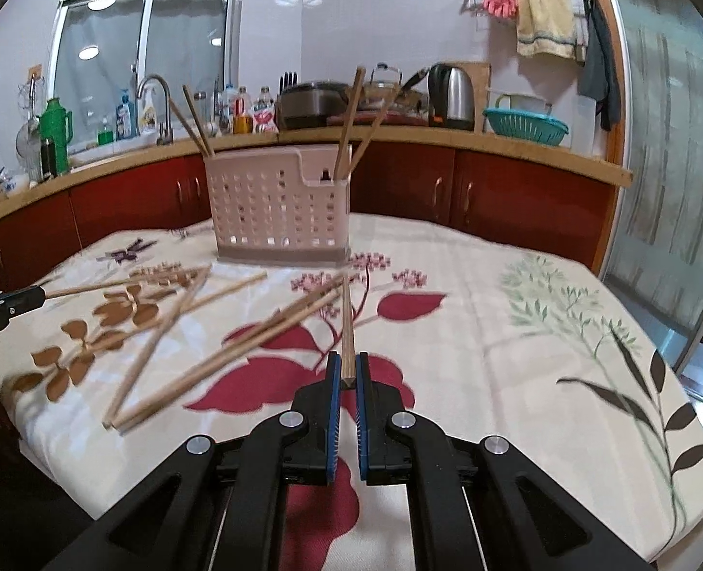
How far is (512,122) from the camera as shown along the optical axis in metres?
0.722

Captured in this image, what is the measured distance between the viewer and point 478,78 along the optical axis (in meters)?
0.909

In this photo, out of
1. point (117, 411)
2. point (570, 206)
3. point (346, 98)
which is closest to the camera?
point (117, 411)

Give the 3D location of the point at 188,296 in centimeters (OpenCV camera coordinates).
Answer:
(-18.8, 1.3, 30.8)

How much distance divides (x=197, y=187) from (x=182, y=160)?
0.111m

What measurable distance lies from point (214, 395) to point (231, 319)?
98 millimetres

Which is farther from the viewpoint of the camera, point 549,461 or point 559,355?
point 559,355

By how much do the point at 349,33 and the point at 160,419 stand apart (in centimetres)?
181.9

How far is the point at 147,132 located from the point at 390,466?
165.0 cm

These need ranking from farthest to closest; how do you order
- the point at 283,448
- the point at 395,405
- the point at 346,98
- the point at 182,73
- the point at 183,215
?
the point at 182,73 > the point at 346,98 > the point at 183,215 > the point at 395,405 > the point at 283,448

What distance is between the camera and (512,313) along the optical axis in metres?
0.282

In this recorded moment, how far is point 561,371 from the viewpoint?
202mm

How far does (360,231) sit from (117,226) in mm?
766

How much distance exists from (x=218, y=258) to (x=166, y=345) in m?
0.188

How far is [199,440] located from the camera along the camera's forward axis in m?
0.062

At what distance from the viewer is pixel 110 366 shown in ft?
0.646

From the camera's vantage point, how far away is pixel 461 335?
25.4cm

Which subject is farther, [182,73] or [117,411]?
[182,73]

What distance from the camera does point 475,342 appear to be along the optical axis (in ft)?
0.801

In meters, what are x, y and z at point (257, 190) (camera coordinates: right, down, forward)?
(-0.113, -0.114, 0.333)

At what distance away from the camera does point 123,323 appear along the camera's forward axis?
0.834ft

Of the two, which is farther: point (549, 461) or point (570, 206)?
point (570, 206)

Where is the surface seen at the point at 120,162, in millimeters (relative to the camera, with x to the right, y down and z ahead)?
(-684, -367, 627)
